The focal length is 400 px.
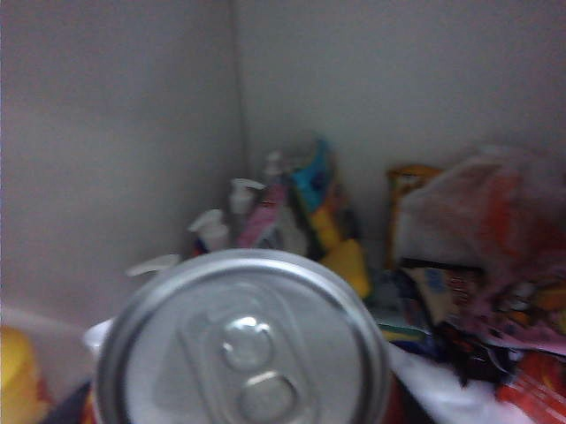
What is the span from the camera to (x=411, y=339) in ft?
1.345

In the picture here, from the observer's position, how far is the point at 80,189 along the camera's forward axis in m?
0.311

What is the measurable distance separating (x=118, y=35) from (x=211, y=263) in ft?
1.083

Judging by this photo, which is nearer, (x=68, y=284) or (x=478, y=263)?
(x=68, y=284)

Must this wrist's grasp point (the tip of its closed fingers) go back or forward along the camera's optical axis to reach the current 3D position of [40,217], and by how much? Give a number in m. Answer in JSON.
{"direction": "forward", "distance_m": 0.178}

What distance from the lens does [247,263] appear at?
8.9 cm

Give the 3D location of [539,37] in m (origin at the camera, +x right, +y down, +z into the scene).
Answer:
(0.306, -0.212, 0.491)

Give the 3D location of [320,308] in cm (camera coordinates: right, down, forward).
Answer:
(0.7, 2.2, 8.9)

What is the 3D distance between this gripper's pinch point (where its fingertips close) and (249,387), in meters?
0.015

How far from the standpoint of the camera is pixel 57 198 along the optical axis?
28.9 centimetres

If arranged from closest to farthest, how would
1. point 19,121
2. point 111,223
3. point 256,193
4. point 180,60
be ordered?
point 19,121, point 111,223, point 180,60, point 256,193

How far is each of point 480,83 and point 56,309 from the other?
0.540 metres

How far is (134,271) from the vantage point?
0.365 m

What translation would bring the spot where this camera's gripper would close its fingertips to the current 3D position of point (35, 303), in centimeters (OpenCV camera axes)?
(-16.3, 2.6, 18.0)

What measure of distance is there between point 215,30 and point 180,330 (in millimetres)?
511

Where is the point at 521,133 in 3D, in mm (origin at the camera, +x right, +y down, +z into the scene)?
(313, -103, 543)

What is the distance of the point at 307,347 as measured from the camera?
8.5cm

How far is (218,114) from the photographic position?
54.7 cm

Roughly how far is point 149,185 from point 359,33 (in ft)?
1.152

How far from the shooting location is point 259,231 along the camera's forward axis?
473 mm

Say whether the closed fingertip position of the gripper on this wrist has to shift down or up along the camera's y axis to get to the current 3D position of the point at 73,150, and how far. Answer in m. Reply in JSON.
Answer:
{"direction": "up", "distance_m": 0.082}

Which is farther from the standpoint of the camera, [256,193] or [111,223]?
[256,193]

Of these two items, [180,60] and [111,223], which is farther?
[180,60]

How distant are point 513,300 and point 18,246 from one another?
1.305 ft

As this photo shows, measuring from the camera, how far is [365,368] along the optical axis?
0.085m

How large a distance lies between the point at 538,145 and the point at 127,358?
1.978ft

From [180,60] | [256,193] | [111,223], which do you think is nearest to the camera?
[111,223]
